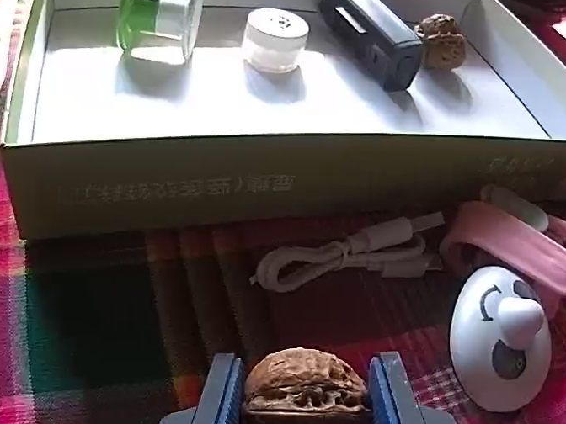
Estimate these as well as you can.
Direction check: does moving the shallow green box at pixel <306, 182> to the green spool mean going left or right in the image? Left
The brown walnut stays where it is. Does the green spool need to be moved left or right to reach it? Right
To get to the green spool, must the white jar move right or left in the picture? Left
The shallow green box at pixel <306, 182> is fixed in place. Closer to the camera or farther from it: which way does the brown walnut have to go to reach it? Farther
